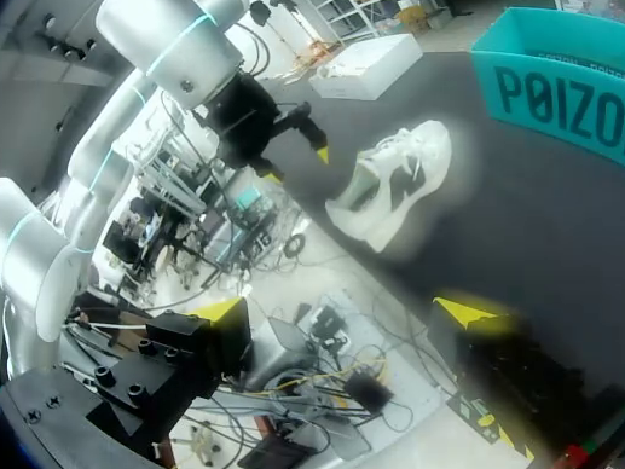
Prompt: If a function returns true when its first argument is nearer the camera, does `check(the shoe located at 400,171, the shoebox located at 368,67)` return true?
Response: yes

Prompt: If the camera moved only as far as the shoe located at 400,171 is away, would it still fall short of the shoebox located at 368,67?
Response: yes

